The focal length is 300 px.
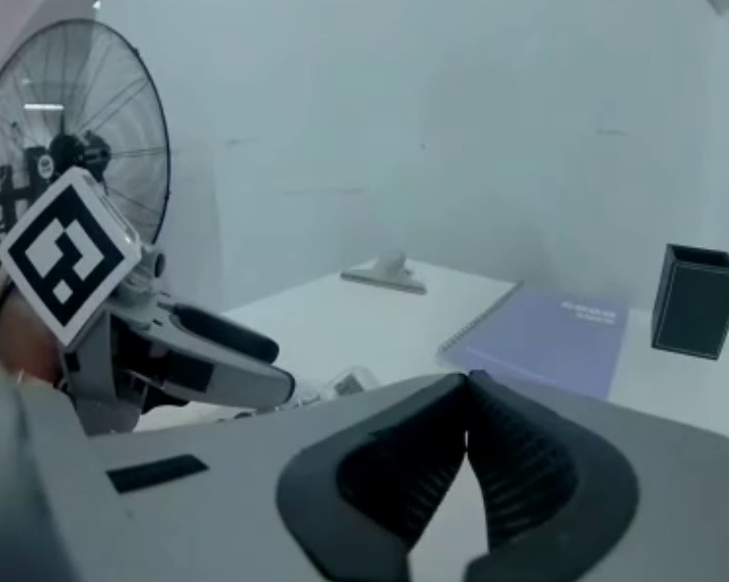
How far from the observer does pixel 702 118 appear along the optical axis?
0.38 metres

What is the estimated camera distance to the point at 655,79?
398mm

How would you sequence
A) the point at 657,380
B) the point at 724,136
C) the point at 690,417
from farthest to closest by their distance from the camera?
the point at 724,136
the point at 657,380
the point at 690,417

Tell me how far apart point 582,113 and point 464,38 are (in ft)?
1.24

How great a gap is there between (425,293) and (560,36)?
74.6 cm

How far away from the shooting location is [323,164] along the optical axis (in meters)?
0.84

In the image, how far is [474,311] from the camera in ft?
1.47

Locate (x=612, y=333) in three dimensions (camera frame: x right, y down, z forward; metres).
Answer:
(0.321, 0.075, 0.314)

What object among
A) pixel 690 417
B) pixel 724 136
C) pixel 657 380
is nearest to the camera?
pixel 690 417

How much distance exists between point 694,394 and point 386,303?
45.4 centimetres

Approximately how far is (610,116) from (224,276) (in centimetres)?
137.1

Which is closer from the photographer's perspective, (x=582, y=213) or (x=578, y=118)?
(x=578, y=118)

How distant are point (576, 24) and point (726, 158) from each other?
0.61 metres

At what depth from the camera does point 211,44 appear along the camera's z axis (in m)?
0.82

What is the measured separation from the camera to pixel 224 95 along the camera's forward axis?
0.87 meters

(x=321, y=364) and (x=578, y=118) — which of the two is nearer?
(x=321, y=364)

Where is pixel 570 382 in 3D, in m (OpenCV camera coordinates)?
(0.206, 0.108, 0.265)

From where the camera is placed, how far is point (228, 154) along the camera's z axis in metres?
0.95

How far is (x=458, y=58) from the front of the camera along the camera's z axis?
587 mm

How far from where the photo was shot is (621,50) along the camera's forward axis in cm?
40.6

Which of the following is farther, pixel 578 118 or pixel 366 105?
pixel 366 105

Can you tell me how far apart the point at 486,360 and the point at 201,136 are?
1.14 m

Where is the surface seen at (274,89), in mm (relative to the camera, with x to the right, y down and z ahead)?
(-314, -584, 804)
